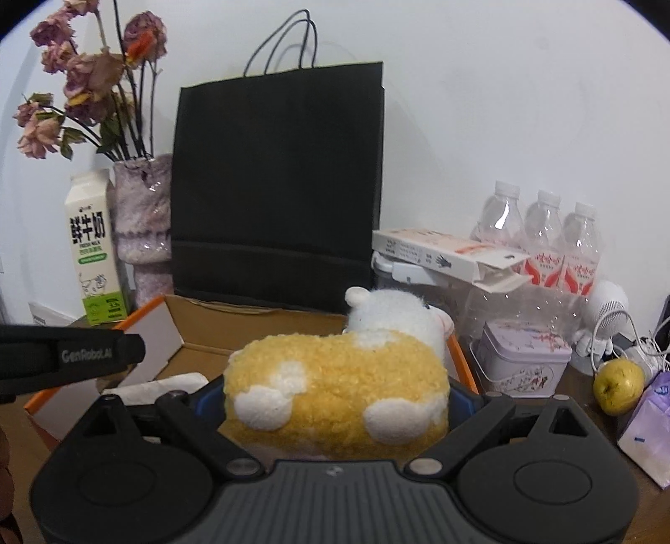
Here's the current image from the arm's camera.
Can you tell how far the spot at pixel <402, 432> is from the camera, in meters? 0.092 meters.
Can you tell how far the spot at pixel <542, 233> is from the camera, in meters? 0.336 meters.
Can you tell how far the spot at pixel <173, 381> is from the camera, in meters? 0.277 meters.
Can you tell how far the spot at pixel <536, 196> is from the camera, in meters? 0.338 meters.
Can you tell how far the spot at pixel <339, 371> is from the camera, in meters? 0.105 meters.
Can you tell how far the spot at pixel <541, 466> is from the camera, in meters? 0.048 meters.
